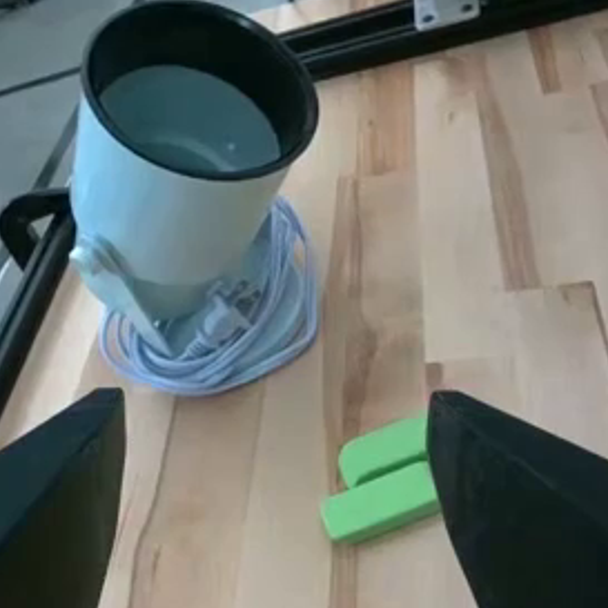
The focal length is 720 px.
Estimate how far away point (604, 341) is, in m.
0.351
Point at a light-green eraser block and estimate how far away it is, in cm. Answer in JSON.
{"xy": [395, 497], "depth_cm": 32.4}
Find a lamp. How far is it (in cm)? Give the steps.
Position in the image: (197, 116)
Opposite edges: (192, 393), (196, 3)
Apparent size = √((196 - 192)² + (393 - 3)²) = 390 px
Physical size ≈ 20.8 cm
Distance from the camera = focal length · physical size / apparent size = 720 · 20.8 / 390 = 38.4 cm
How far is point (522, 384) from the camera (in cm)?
35.2
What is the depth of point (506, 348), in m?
0.370
